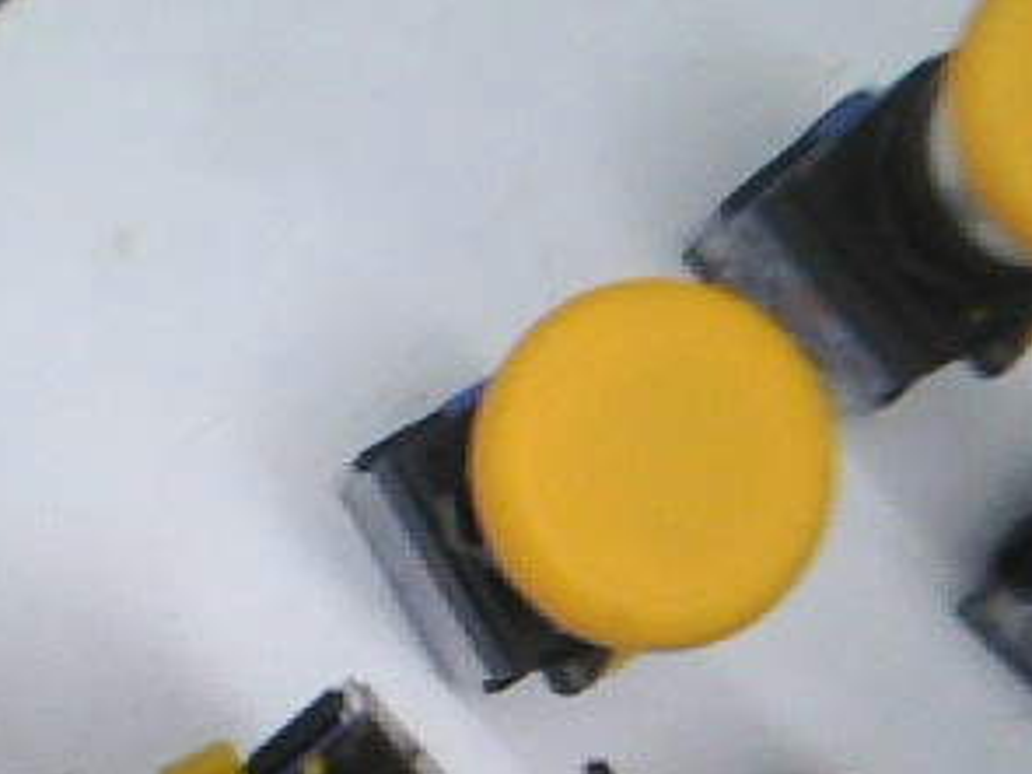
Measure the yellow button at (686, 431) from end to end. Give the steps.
Actual span ≈ 3.9 cm
Edge pixels: (524, 595), (786, 332)
Span in pixels = √((786 − 524)² + (595 − 332)²) = 371 px
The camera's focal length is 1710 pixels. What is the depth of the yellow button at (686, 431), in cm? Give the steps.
Distance from the camera = focal length × actual span / span in pixels = 1710 × 3.9 / 371 = 18.0 cm
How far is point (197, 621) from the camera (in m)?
0.241
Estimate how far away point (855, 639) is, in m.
0.255
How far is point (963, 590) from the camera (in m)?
0.258
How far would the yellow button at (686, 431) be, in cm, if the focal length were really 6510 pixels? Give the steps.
Distance from the camera = focal length × actual span / span in pixels = 6510 × 3.9 / 371 = 68.4 cm
